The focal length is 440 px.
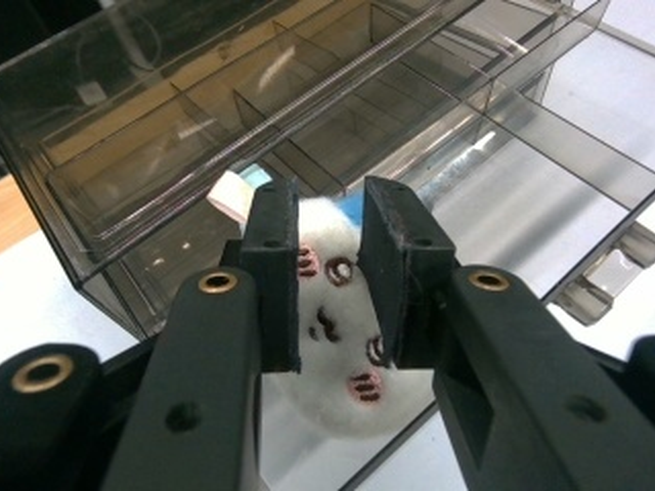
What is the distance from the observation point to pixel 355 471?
0.173 meters

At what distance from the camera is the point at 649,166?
237 mm

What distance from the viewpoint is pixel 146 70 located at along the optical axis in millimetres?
213

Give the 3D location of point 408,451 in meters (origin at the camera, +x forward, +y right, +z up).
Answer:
(0.176, 0.032, -0.081)

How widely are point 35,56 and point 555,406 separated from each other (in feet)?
0.726

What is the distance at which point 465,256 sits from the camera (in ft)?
0.722

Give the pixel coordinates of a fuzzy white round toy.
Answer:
(338, 338)

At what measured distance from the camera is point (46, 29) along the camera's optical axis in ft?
3.852

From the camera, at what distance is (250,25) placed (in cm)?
23.5

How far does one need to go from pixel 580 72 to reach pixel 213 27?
0.223m

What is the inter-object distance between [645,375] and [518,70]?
0.492 ft

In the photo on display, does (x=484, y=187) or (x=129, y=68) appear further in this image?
(x=484, y=187)

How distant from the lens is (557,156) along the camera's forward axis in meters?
0.247

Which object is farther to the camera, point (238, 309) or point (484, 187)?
point (484, 187)

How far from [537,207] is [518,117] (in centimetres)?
6.6

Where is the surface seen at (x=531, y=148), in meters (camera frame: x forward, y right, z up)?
(0.253, 0.114, 0.054)

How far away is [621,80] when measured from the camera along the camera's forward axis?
10.75 inches

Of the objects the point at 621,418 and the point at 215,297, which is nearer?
the point at 621,418
